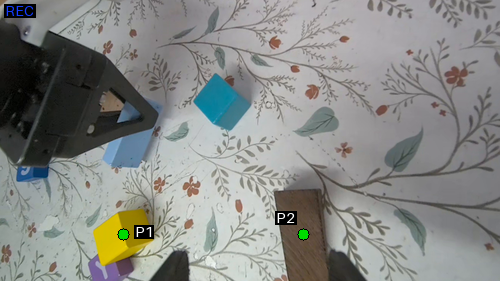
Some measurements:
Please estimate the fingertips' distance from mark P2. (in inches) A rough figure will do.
3
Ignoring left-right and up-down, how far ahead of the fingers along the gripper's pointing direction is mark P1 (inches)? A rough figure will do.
3
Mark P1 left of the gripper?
Yes
